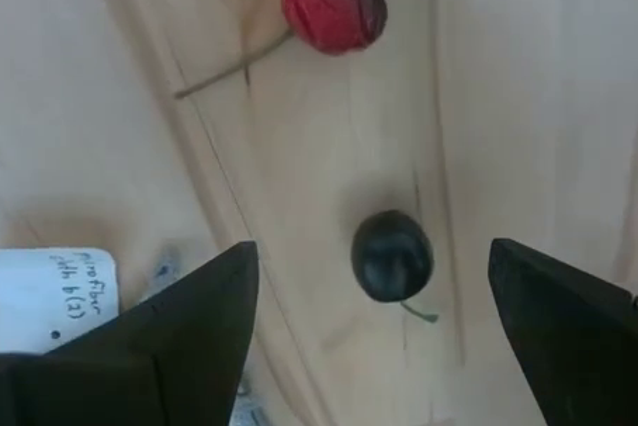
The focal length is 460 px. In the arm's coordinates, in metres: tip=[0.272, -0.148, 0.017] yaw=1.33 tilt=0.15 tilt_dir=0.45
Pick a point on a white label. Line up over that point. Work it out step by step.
White label: at (54, 281)
Going straight down, the gripper lands at: (357, 192)
Gap right in the image ≈ -0.090 m
Gap up in the image ≈ -0.021 m
Image right, in the arm's axes = (cos(yaw), sin(yaw)) = (cos(1.33), sin(1.33)) = (0.238, 0.971)
Image up, in the arm's axes = (-sin(yaw), cos(yaw)) = (-0.971, 0.238)
Move = gap right × image right + gap up × image up = -0.090 × (0.238, 0.971) + (-0.021) × (-0.971, 0.238) = (-0.001, -0.092) m
New position = tip + move = (0.272, -0.148) + (-0.001, -0.092) = (0.271, -0.240) m
Distance to move = √((-0.001)² + (-0.092)²) = 0.092 m
Lined up before moving (within 0.02 m)? 0.092 ≥ 0.02, so no
